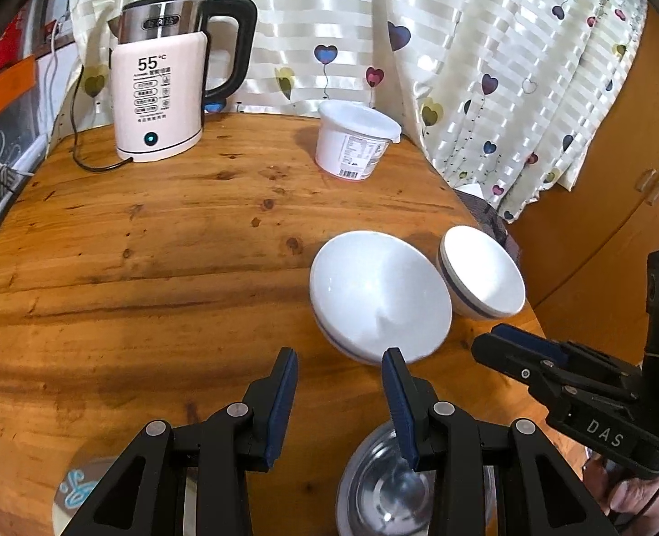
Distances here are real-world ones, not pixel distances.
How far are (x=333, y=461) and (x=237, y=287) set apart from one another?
162mm

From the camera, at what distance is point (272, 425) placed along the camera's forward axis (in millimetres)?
73

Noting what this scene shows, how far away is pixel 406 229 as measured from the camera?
0.349 m

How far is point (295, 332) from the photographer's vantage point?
223 millimetres

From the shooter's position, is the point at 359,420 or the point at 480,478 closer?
the point at 480,478

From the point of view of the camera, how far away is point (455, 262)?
0.890 ft

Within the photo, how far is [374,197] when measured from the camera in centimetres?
37.3

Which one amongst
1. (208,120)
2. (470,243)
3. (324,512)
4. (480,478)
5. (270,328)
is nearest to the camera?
(480,478)

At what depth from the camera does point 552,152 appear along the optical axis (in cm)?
60.5

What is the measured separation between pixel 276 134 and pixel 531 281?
98.0cm

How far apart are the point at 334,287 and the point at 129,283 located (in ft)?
0.605

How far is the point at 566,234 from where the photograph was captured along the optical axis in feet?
2.272

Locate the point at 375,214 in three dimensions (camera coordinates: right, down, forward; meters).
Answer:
(0.058, -0.068, 0.350)

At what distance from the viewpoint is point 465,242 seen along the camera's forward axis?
0.280m

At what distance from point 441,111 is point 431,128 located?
6.0 cm

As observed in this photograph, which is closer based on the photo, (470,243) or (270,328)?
(270,328)

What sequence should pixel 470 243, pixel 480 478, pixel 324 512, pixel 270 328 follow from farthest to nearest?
1. pixel 470 243
2. pixel 270 328
3. pixel 324 512
4. pixel 480 478

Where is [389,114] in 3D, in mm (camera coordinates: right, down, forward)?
(137, -364, 580)

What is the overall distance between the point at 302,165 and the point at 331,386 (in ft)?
0.984

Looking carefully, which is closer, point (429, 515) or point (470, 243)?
point (429, 515)

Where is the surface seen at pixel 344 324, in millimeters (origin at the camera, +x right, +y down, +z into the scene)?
(9, 36, 174)

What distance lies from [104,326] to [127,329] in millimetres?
24

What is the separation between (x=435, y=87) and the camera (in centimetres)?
52.7
